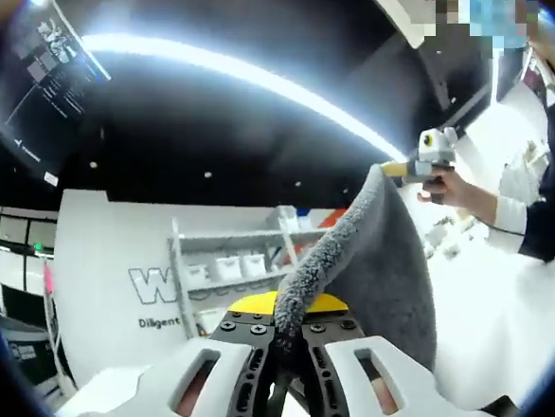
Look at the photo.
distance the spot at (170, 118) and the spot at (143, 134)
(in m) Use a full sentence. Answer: Measured in 3D, the distance from the spot at (170, 118) to the spot at (143, 134) is 0.37 m.
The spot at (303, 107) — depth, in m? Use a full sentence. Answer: The distance from the camera to the spot at (303, 107) is 2.26 m.
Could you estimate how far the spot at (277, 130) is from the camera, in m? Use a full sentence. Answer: The camera depth at the spot at (277, 130) is 2.44 m.
